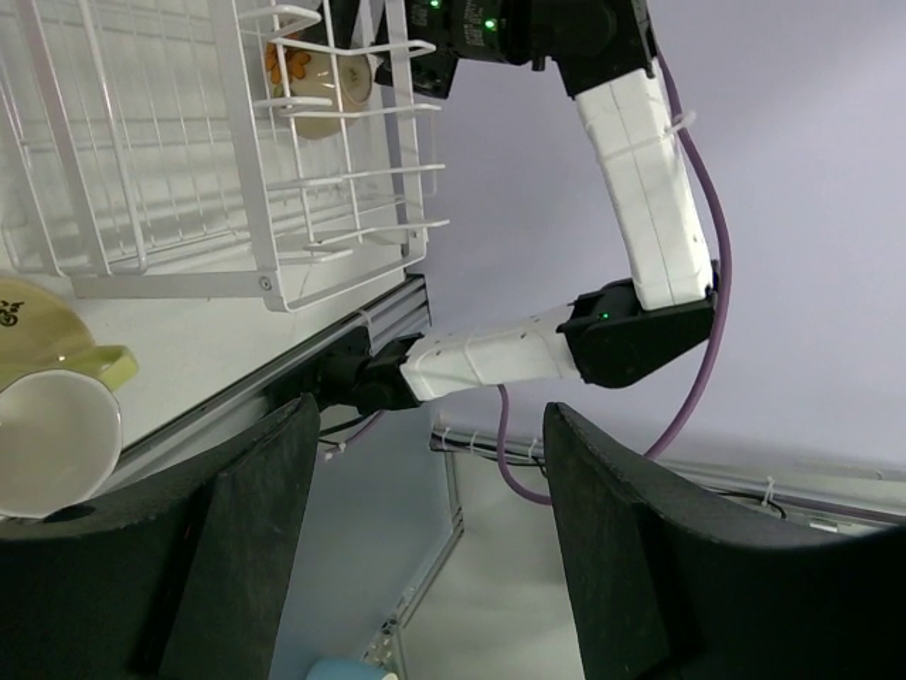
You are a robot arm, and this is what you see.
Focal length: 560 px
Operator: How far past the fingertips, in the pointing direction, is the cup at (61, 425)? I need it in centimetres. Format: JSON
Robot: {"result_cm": 9.9}
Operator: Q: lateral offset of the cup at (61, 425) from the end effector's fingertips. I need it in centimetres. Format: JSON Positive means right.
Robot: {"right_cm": -24.6}
